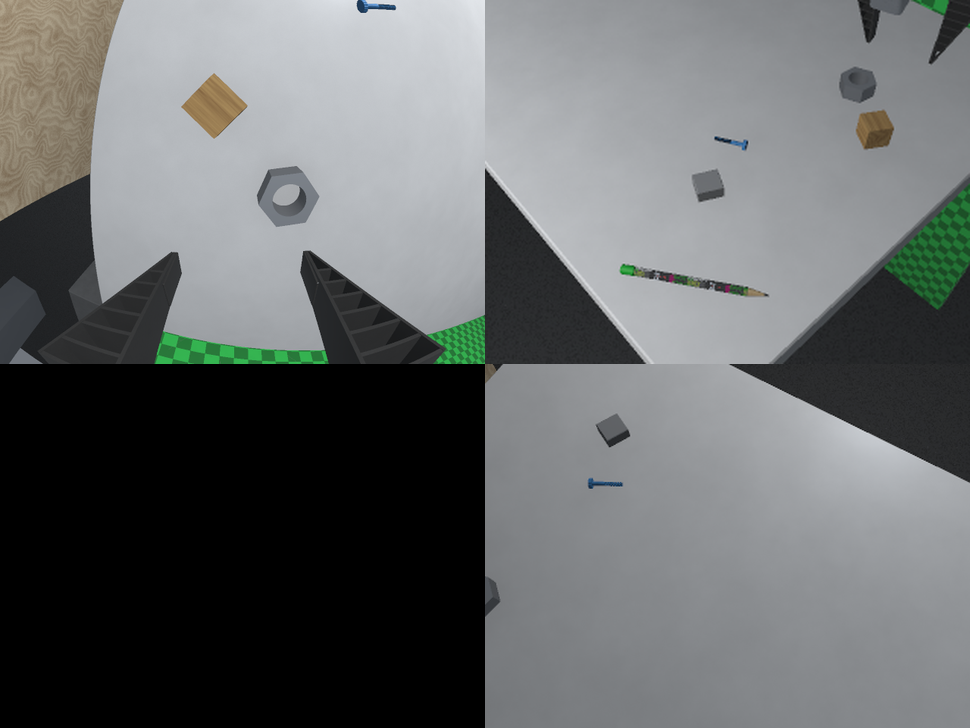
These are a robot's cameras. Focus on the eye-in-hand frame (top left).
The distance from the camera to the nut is 0.169 meters.
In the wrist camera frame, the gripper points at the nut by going up.
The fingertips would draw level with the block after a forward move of 0.034 meters.
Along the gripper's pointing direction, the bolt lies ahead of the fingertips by 0.050 meters.
